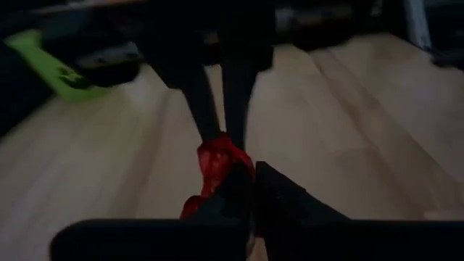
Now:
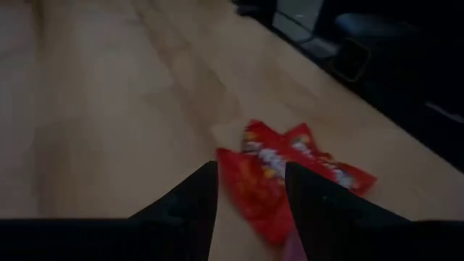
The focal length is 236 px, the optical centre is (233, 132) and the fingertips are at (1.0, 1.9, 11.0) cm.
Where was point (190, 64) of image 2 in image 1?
[382, 125]
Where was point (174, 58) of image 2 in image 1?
[362, 117]
